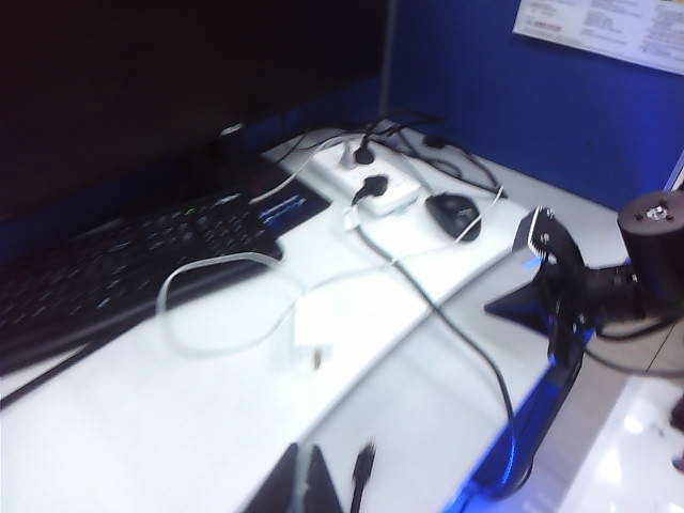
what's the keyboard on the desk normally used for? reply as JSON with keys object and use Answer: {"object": "keyboard", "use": "typing text and commands into a computer"}
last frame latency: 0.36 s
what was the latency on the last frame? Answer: 0.36 s
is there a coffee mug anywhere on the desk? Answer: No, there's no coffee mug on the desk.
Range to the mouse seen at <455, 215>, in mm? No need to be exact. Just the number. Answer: 702
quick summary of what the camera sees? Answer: A slightly blurry, tilted view of a white desk against a blue partition, with a black keyboard, a mouse, a white power strip and loose cables, plus dark robot parts at the right and bottom edges.
